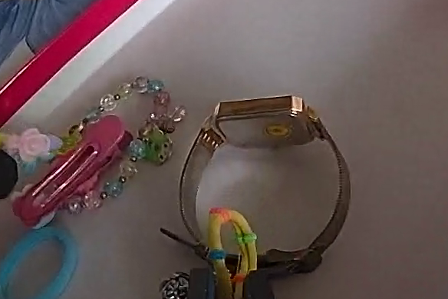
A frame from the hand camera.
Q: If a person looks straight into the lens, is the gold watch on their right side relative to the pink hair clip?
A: no
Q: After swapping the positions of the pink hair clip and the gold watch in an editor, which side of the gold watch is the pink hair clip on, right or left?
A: right
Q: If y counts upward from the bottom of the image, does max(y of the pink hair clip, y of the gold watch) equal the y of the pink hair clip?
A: no
